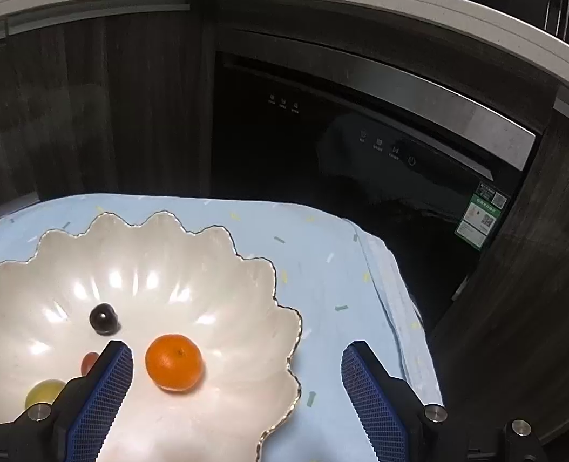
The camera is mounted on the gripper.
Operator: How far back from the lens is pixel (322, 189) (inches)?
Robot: approx. 22.1 inches
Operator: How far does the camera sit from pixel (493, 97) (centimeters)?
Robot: approx. 31.1 centimeters
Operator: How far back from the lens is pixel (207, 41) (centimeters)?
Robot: approx. 59.9 centimeters
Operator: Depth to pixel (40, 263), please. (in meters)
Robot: approx. 0.258 meters
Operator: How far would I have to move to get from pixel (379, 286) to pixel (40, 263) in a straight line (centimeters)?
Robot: approx. 36.0 centimeters
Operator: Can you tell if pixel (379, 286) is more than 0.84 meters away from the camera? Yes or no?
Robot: no
